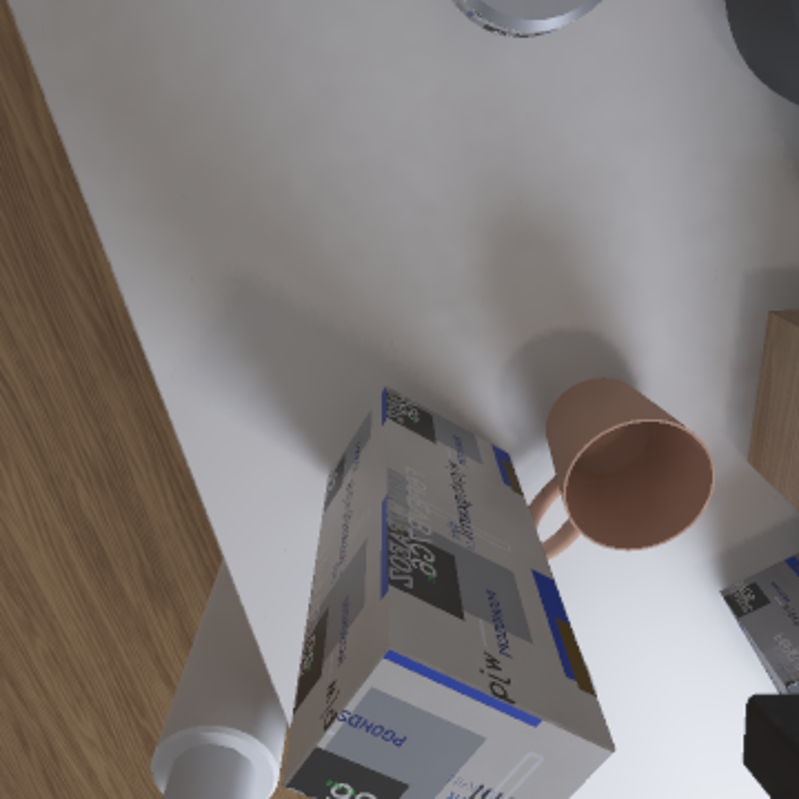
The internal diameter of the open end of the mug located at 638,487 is 7 centimeters.
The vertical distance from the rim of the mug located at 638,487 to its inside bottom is 7 centimeters.
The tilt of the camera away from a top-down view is 23 degrees.
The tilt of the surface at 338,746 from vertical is 90 degrees.
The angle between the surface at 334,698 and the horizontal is 89 degrees.
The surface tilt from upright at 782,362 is 0 degrees.
